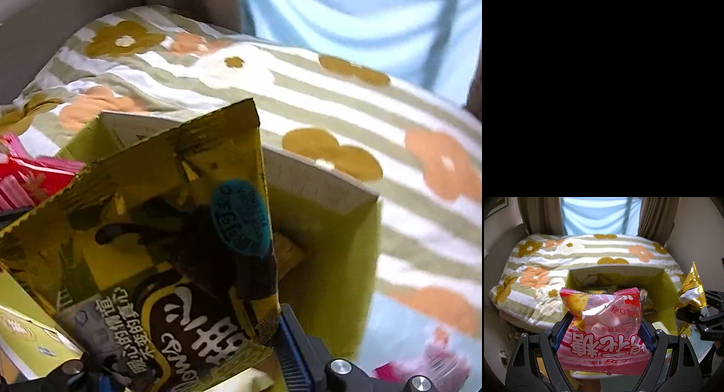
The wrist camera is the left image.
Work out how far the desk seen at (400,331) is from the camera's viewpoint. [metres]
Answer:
Approx. 0.271 m.
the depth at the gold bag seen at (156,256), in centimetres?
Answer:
Approx. 7.0 cm.
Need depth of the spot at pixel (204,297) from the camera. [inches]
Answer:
Approx. 2.9 in.
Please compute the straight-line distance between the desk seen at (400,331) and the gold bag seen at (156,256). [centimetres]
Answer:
Approx. 32.1 cm.
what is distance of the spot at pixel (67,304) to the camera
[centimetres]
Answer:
Approx. 6.2 cm.
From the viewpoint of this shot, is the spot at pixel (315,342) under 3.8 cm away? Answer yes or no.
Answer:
No.
